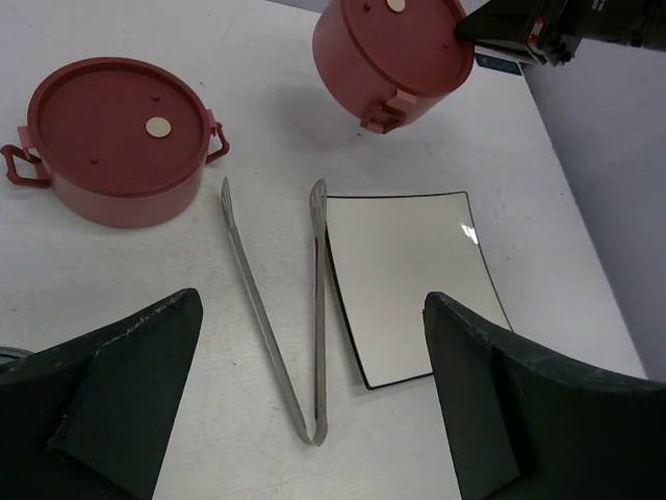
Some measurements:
### How deep is the lid at <91, 111> relative to the fingertips, in the gripper's pointing direction, in inches?
9.4

### How far left/right must the TCP travel to sit in line with the lid at <91, 111>, in inches? Use signs: + is right.
-8.0

### fingertips to the looped handle at <24, 181>, forward component along the gripper's axis only, in inches?
7.4

### Lateral offset direction of the looped handle at <24, 181> relative to the TCP: left or right?
left

